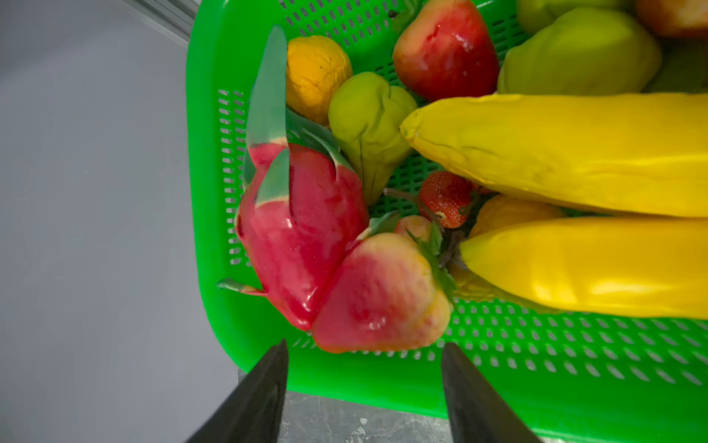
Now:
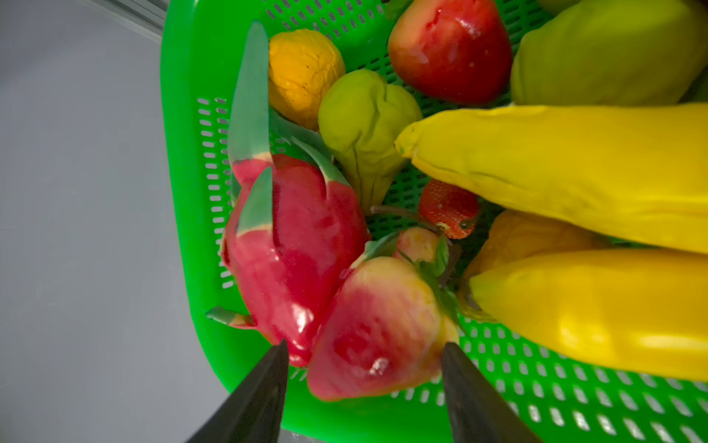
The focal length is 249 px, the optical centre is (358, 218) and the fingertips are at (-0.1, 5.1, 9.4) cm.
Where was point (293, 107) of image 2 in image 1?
[305, 103]
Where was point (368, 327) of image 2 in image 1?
[369, 288]
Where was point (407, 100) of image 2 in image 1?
[409, 100]
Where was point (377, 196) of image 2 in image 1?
[377, 186]
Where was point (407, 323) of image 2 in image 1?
[403, 288]
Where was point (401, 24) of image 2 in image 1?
[406, 35]
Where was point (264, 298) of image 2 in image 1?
[278, 264]
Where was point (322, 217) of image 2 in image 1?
[331, 196]
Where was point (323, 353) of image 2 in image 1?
[328, 311]
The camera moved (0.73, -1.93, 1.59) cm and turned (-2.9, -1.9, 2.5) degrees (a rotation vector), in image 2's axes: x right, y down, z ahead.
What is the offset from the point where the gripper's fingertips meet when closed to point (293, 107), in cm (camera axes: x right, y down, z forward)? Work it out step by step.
Same point in image 1: (305, 103)
Lens distortion: small
Corrected for the turn = (305, 103) rotated by (2.9, 1.9, -2.5) degrees = (307, 91)
Shift in y = 91 - 107 = -16 px
Pixels from centre = 91 - 218 = -127 px
Depth = (focal length × move down - pixels from centre × move ahead) / shift = (249 × (-1.93) - (-127) × 1.59) / (-16) = (-480.57 - (-201.93)) / (-16) = -278.64 / (-16) = 17.4 cm
Right of the camera ≈ -4.5 cm
Down from the camera ≈ -7.2 cm
From the fingertips = (right, down, depth) - fingertips = (-4.5, -7.2, 17.4) - (-0.1, 5.1, 9.4) = (-4.4, -12.3, 8.0) cm
Would closing now pinch that exact spot? no
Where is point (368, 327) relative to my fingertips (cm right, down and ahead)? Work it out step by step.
Same point in image 1: (369, 288)
Lens distortion: small
Corrected for the turn = (369, 288) rotated by (2.9, 1.9, -2.5) degrees = (380, 274)
Shift in y = 274 - 327 = -53 px
Pixels from centre = 274 - 218 = 56 px
Depth = (focal length × move down - pixels from centre × move ahead) / shift = (249 × (-1.93) - 56 × 1.59) / (-53) = (-480.57 - 89.04) / (-53) = -569.61 / (-53) = 10.7 cm
Right of the camera ≈ 0.5 cm
Down from the camera ≈ 4.4 cm
From the fingertips = (right, down, depth) - fingertips = (0.5, 4.4, 10.7) - (-0.1, 5.1, 9.4) = (0.6, -0.7, 1.3) cm
Would closing now pinch that exact spot? no
